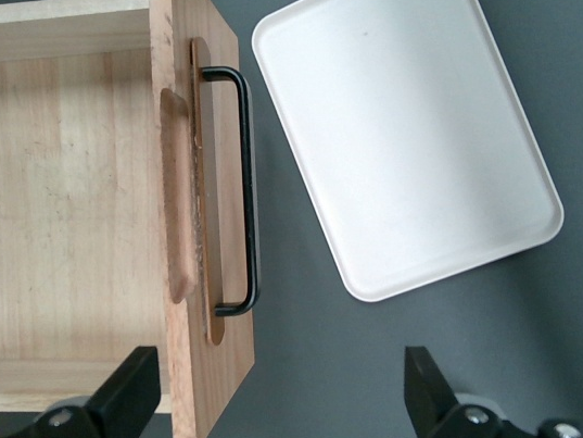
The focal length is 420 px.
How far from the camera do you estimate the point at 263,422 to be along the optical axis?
56.1cm

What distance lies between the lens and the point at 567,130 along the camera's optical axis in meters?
0.475

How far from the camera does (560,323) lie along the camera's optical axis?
19.10 inches

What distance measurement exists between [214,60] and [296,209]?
256 millimetres

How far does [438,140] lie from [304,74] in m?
0.187

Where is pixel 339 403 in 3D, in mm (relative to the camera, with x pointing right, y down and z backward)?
(62, 238, -540)

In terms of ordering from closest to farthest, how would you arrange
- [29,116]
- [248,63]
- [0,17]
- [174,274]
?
[174,274]
[0,17]
[29,116]
[248,63]

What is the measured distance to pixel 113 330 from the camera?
1.206 ft

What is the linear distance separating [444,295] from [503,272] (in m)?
0.074

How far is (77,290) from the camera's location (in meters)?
0.372

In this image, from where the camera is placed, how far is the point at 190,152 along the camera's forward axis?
0.267m

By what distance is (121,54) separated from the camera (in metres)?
0.350

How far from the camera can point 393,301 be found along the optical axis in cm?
52.1

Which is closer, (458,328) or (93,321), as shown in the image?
(93,321)

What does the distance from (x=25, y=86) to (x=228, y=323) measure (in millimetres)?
275

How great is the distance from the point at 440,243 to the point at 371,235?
83 mm

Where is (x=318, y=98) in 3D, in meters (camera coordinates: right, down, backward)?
(0.035, -0.153, -0.527)

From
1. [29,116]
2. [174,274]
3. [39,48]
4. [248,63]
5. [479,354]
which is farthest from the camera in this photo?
[248,63]

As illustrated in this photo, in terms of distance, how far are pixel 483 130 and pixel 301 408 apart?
41.9 centimetres

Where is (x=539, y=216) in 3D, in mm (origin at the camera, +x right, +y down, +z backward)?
(293, -3, -484)

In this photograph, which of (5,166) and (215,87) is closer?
(215,87)

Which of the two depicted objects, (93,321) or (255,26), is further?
(255,26)

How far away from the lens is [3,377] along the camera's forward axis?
0.348 metres
